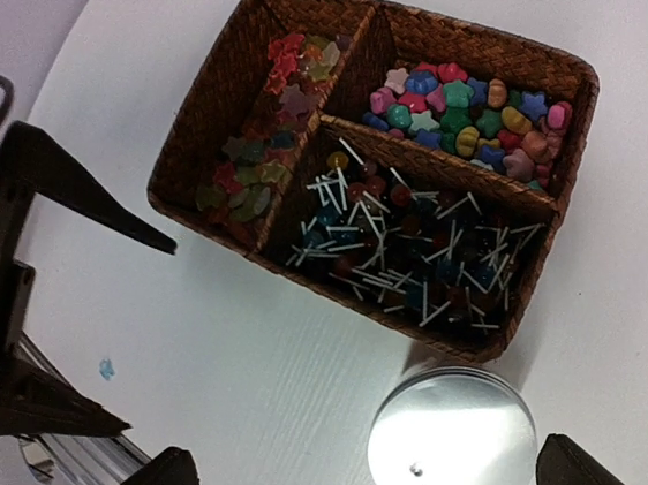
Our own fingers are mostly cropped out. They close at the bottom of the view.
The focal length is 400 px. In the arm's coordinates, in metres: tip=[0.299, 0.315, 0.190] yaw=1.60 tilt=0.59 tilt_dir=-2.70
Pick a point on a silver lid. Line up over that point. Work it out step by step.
Silver lid: at (452, 439)
Where the gripper would land: (408, 395)
Error right in the picture: about 0.022 m
Error up in the picture: about -0.021 m
Picture right, in the arm's axes = (cos(yaw), sin(yaw)) = (cos(1.60), sin(1.60)) = (-0.029, 1.000)
Picture up, in the arm's axes = (-sin(yaw), cos(yaw)) = (-1.000, -0.029)
Move = error right * picture right + error up * picture up = 0.022 * (-0.029, 1.000) + (-0.021) * (-1.000, -0.029) = (0.020, 0.023) m
New position = tip + move = (0.299, 0.315) + (0.020, 0.023) = (0.319, 0.338) m
Distance to move = sqrt(0.020^2 + 0.023^2) = 0.030 m
Lined up already (within 0.02 m)? 0.030 >= 0.02, so no
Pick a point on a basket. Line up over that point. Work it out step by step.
Basket: at (390, 35)
Where the gripper would land: (408, 395)
Error right in the picture: about -0.013 m
Error up in the picture: about 0.241 m
Picture right, in the arm's axes = (cos(yaw), sin(yaw)) = (cos(1.60), sin(1.60)) = (-0.029, 1.000)
Picture up, in the arm's axes = (-sin(yaw), cos(yaw)) = (-1.000, -0.029)
Move = error right * picture right + error up * picture up = -0.013 * (-0.029, 1.000) + 0.241 * (-1.000, -0.029) = (-0.241, -0.020) m
New position = tip + move = (0.299, 0.315) + (-0.241, -0.020) = (0.058, 0.295) m
Distance to move = sqrt((-0.241)^2 + (-0.020)^2) = 0.242 m
Lined up already (within 0.02 m)? 0.242 >= 0.02, so no
